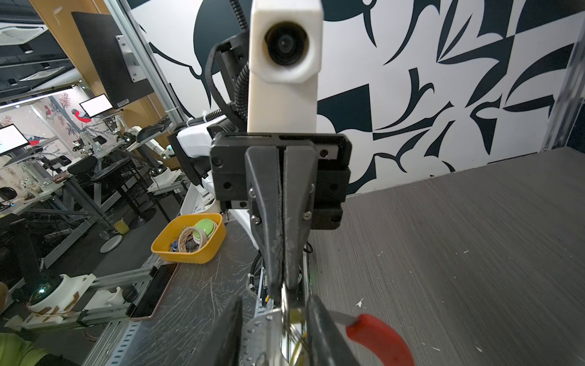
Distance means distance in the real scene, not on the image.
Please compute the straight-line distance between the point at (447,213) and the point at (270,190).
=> 23.7 inches.
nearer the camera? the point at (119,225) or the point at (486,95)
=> The point at (486,95).
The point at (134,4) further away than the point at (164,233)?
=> No.
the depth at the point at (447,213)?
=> 22.2 inches.
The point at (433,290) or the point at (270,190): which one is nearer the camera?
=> The point at (270,190).
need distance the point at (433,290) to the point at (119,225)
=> 125.2 inches.
